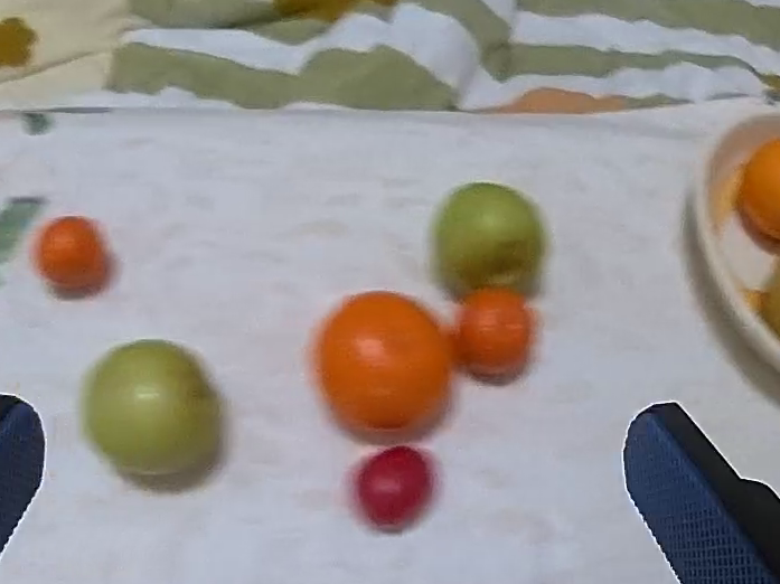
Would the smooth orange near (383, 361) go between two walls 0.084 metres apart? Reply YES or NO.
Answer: YES
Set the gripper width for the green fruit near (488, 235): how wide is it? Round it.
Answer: I'd estimate 0.05 metres.
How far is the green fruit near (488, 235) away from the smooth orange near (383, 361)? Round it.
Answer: roughly 0.07 metres
